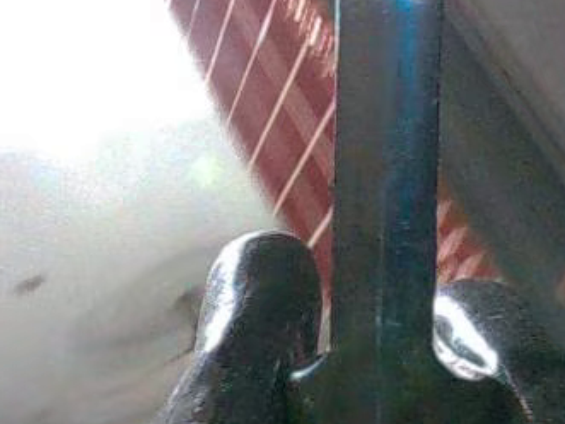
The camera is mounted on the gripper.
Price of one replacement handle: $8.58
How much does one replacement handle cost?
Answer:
One replacement handle costs $8.58.
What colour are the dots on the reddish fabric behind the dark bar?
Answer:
The reddish fabric has pale stripes on it, not dots.
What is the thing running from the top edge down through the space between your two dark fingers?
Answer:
It's a dark, straight bar that looks like a handle.
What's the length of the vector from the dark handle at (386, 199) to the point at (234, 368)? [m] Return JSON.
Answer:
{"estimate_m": 0.022}
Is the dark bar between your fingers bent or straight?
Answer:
Straight
